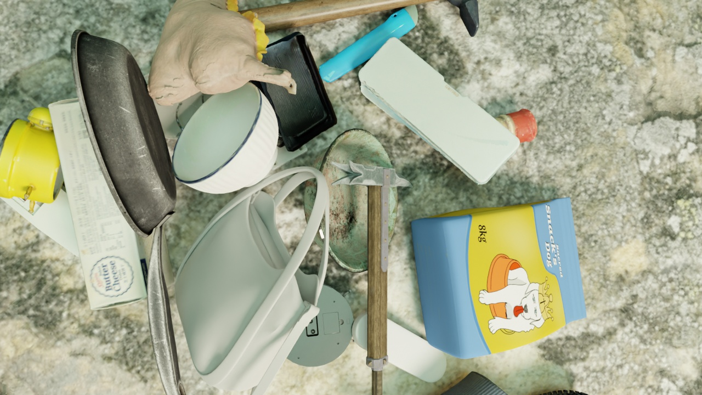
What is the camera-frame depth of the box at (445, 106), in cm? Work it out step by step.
Edges: (370, 58), (500, 166)
Physical span across the view ~ 19.6 cm
Span in the image = sqrt((500 - 370)**2 + (166 - 58)**2) = 169 px
Focal length ~ 500 px
Depth = focal length * physical span / span in the image = 500 * 19.6 / 169 = 58.0 cm
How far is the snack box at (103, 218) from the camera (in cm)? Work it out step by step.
Edges: (75, 98), (121, 305)
Physical span across the view ~ 22.7 cm
Span in the image = sqrt((121 - 75)**2 + (305 - 98)**2) = 212 px
Depth = focal length * physical span / span in the image = 500 * 22.7 / 212 = 53.5 cm
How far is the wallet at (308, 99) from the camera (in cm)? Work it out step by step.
Edges: (271, 43), (310, 140)
Physical span across the view ~ 11.9 cm
Span in the image = sqrt((310 - 271)**2 + (140 - 43)**2) = 105 px
Depth = focal length * physical span / span in the image = 500 * 11.9 / 105 = 56.7 cm
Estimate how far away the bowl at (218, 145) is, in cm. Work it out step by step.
Edges: (225, 92), (225, 193)
Physical span across the view ~ 10.1 cm
Span in the image = 193 - 92 = 101 px
Depth = focal length * physical span / span in the image = 500 * 10.1 / 101 = 50.0 cm
